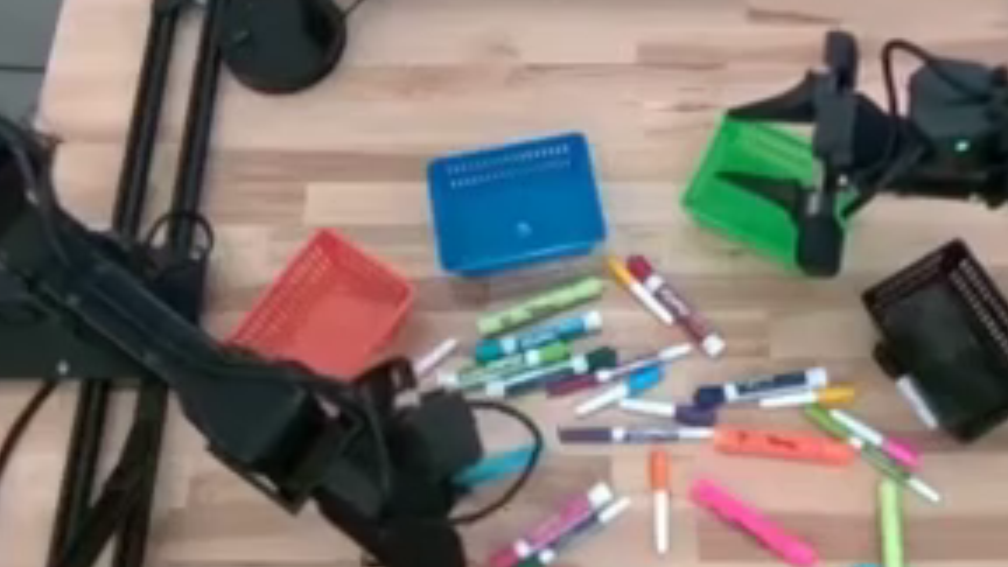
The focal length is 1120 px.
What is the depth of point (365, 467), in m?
0.752
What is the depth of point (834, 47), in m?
0.849
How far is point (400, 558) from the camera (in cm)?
74.3
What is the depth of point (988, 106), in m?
0.732
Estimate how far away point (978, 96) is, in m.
0.737
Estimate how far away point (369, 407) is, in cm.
89.8
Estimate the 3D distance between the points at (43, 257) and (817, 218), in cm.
50.9
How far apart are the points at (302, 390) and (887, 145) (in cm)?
44.4
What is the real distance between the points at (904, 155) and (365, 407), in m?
0.469
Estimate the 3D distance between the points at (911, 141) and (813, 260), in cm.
11.2
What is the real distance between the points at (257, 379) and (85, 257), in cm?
13.3
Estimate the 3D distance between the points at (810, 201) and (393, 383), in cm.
36.1
